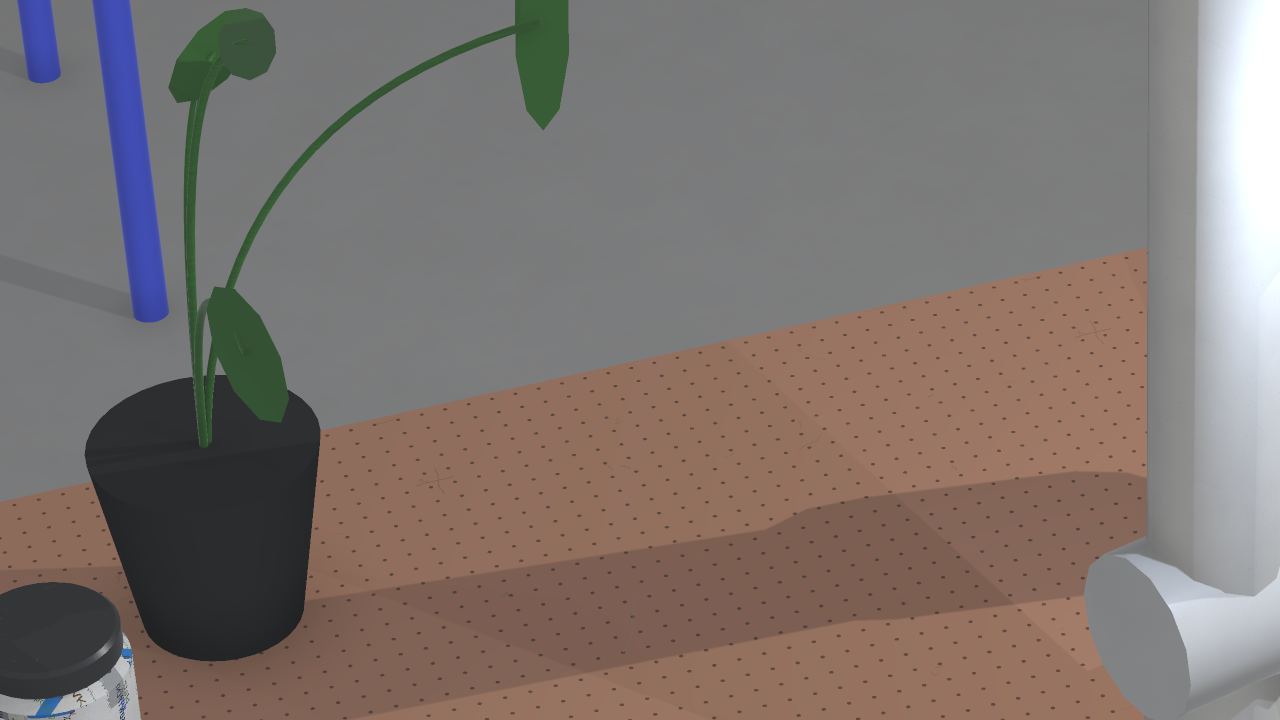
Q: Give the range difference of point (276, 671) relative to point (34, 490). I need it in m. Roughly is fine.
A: -1.3 m
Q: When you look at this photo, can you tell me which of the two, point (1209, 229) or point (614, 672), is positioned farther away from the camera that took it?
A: Point (614, 672)
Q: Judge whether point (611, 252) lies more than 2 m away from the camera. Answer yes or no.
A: Yes
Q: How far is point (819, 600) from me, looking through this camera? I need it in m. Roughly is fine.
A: 2.4 m
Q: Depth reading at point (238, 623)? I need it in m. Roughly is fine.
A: 2.3 m
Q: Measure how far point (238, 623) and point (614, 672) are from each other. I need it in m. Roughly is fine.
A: 0.2 m
